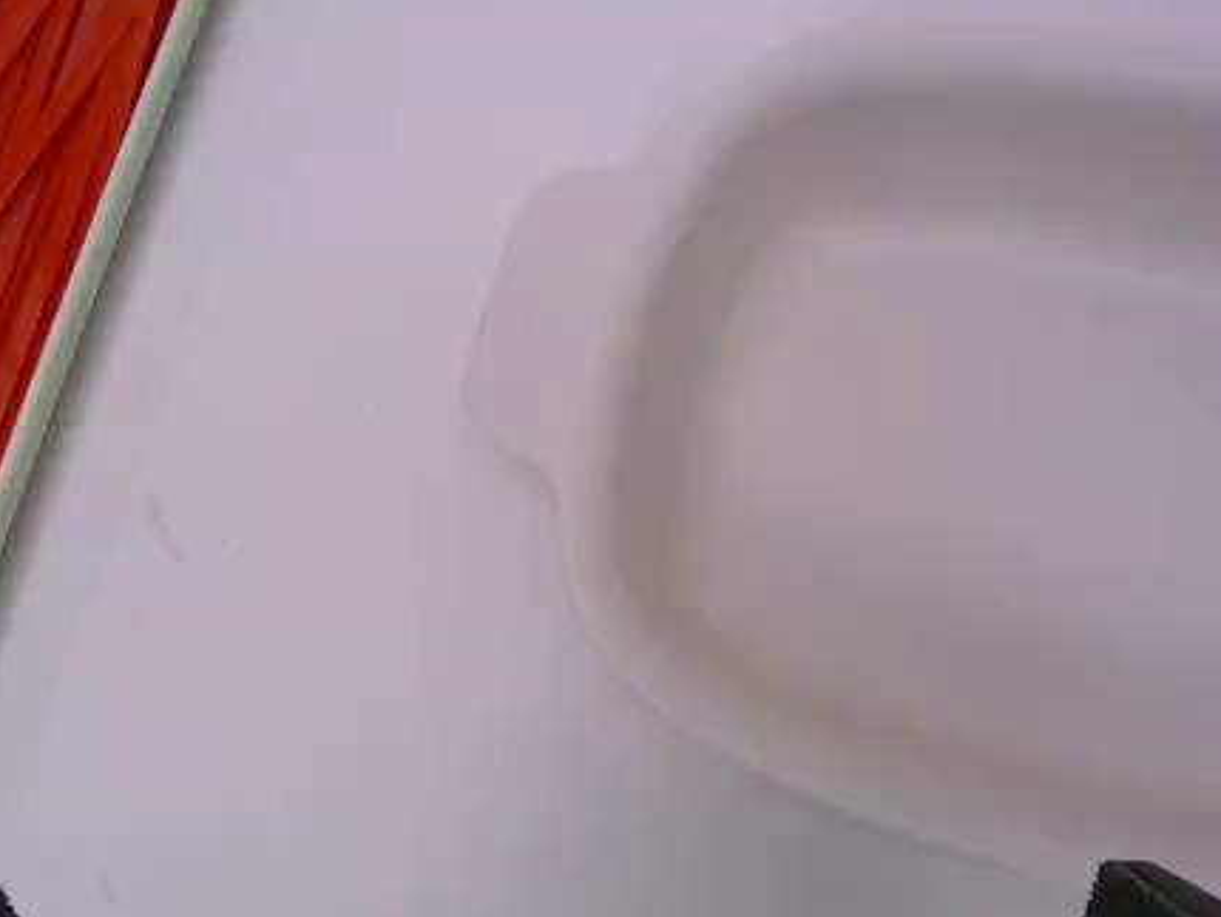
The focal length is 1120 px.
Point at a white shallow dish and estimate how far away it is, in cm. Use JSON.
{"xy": [978, 415], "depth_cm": 23.2}
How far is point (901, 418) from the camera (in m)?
0.234
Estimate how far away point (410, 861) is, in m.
0.236
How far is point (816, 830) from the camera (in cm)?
22.3
